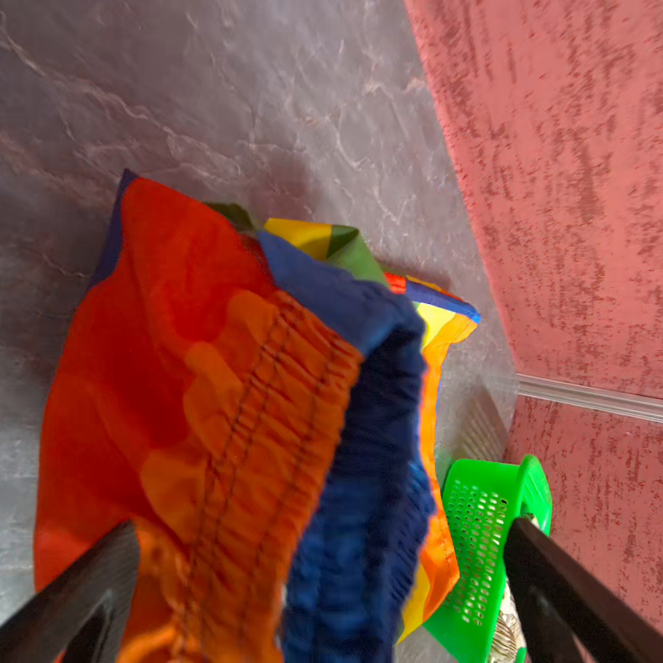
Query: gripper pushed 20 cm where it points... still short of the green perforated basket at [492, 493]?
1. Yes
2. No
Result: 1. Yes
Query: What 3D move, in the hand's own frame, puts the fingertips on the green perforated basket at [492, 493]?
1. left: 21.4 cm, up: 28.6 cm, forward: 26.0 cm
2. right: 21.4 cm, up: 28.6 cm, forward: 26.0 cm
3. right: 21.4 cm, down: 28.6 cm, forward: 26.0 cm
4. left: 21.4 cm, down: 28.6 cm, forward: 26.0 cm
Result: 3. right: 21.4 cm, down: 28.6 cm, forward: 26.0 cm
